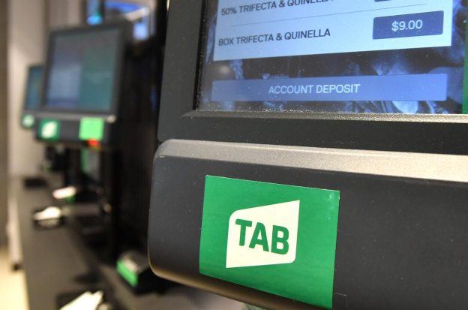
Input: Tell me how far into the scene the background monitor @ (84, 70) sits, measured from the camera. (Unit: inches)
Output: 73in
